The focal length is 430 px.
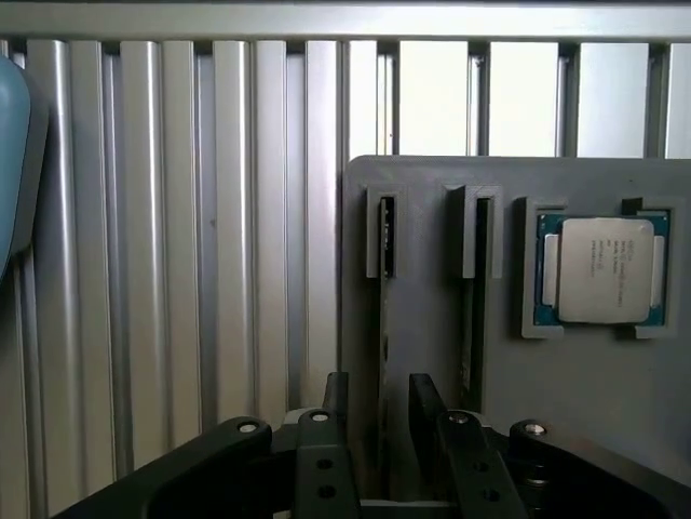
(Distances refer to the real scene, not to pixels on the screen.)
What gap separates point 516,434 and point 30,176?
0.193 m

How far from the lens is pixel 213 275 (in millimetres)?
194

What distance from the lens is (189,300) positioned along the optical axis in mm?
193

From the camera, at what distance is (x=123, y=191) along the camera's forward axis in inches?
7.53

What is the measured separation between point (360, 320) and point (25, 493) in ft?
0.576

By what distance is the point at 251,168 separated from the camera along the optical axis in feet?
0.628

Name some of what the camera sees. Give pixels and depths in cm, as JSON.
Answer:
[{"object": "grey holder block", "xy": [431, 324], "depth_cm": 18.5}, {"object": "ram", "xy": [384, 314], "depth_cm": 17.3}, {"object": "processor", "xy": [601, 270], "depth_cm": 16.9}]

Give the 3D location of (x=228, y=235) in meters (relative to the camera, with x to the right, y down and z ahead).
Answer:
(-0.052, -0.013, 0.191)

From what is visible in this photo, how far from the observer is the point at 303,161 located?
0.192 metres

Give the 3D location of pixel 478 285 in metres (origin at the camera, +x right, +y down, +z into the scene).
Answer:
(0.052, 0.008, 0.165)

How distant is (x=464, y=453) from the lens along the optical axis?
3.50 inches

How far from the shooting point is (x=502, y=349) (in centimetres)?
18.5

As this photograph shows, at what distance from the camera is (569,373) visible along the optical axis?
0.609 ft

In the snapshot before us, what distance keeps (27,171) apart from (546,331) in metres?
0.215

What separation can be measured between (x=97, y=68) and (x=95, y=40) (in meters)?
0.013
